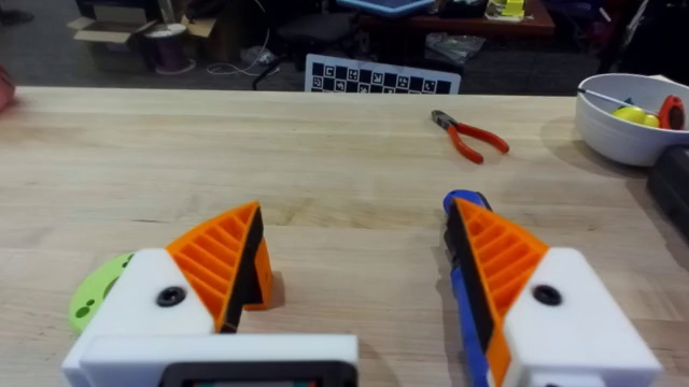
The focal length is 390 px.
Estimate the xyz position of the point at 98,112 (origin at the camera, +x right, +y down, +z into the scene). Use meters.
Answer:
(-0.385, -0.116, 0.604)

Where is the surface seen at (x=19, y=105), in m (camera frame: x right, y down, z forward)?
(-0.521, -0.130, 0.623)

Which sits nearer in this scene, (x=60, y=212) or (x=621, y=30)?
(x=60, y=212)

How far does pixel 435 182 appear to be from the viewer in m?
0.46

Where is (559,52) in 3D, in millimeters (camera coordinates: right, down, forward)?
(1714, -1110, 3210)

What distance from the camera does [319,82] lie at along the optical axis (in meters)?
1.65

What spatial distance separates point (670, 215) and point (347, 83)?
1327 millimetres

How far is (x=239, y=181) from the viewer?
1.532 ft

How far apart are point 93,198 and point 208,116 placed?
20.4cm

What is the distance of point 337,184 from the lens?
460 mm

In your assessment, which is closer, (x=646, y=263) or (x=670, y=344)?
(x=670, y=344)

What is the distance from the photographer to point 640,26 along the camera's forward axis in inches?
82.01

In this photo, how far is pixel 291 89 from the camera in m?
2.80

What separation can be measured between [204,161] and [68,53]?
3.93 meters

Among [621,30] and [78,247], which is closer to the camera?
[78,247]

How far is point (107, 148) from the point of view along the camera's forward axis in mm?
524

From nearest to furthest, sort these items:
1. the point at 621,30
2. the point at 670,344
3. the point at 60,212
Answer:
the point at 670,344 → the point at 60,212 → the point at 621,30

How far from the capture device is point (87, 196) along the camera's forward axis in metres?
0.45

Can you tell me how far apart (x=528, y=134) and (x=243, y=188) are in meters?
0.39

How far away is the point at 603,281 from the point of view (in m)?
0.35

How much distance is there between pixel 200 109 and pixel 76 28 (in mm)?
3309

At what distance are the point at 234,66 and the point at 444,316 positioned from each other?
3.23 meters

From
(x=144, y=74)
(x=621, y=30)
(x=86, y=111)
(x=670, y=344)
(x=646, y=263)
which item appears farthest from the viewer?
(x=144, y=74)
